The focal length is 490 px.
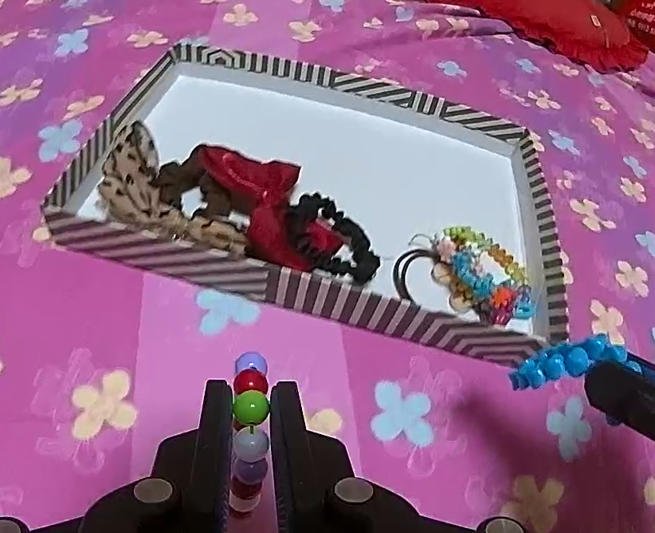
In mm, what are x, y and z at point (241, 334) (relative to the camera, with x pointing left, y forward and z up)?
(48, 270, -38)

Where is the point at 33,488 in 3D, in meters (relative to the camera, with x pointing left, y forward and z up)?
(0.140, 0.191, -0.110)

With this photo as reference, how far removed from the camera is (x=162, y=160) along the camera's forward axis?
346mm

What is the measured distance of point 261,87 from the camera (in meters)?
0.421

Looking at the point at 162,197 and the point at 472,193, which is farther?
the point at 472,193

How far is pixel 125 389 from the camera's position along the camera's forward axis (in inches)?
9.27

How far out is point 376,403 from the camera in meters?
0.260

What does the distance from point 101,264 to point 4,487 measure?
0.486 ft

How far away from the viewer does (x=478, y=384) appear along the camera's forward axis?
279mm

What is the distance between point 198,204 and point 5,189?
15.0cm

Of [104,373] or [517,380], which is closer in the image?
[517,380]

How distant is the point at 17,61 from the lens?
16.45 inches

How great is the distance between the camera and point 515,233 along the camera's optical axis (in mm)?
367

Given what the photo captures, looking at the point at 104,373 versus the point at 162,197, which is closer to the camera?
the point at 104,373

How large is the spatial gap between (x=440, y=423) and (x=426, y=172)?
8.17 inches

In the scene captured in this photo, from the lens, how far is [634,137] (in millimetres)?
547

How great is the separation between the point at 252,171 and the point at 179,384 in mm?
145

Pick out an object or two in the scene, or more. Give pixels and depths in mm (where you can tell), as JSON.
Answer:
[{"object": "colourful bead bracelet", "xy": [481, 274]}, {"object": "red bow", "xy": [262, 199], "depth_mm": 300}, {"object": "leopard scrunchie", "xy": [135, 191], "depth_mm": 278}, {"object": "multicoloured bead bracelet", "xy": [250, 410]}, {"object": "black scrunchie", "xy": [338, 242]}]
